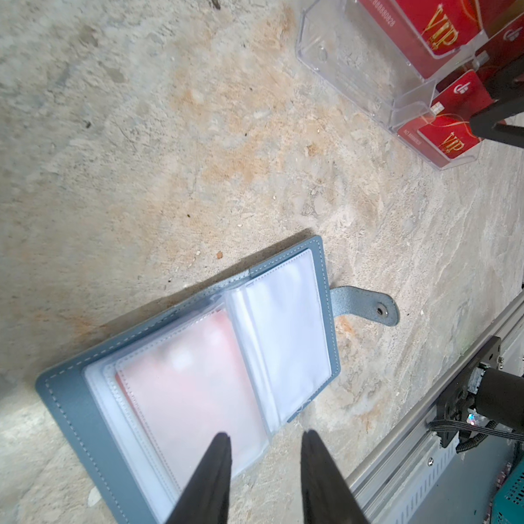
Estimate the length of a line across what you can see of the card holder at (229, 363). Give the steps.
Actual size ≈ 17.7 cm
Opposite edges: (82, 460), (361, 289)
Apparent size = √((361 - 82)² + (460 - 289)²) = 327 px
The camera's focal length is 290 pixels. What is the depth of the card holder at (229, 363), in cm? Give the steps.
Distance from the camera = focal length × actual size / apparent size = 290 × 17.7 / 327 = 15.7 cm
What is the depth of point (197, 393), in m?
0.14
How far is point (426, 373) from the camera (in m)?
0.34
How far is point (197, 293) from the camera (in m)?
0.14
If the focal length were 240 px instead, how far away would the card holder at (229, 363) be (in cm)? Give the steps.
Distance from the camera = focal length × actual size / apparent size = 240 × 17.7 / 327 = 13.0 cm
